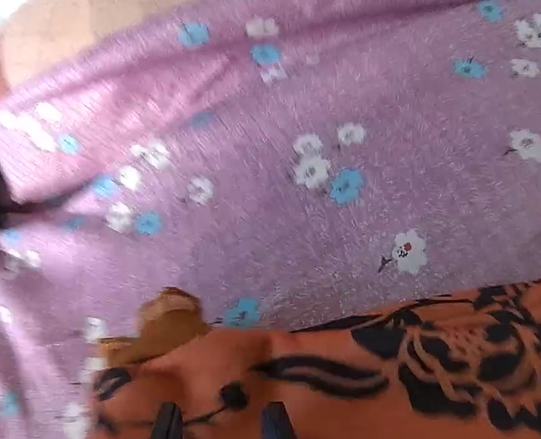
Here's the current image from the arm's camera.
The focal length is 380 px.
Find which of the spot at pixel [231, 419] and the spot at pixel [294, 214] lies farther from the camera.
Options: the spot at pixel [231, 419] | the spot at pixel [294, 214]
the spot at pixel [294, 214]

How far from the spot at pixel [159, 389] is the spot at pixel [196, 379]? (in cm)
1.5 cm.

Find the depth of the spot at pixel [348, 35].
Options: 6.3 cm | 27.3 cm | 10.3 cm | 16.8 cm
27.3 cm

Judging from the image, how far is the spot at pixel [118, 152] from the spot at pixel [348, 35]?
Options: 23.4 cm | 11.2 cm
23.4 cm

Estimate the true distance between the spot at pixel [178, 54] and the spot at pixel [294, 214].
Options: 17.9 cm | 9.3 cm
17.9 cm

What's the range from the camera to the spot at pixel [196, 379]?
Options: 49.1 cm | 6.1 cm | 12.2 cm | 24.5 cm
12.2 cm

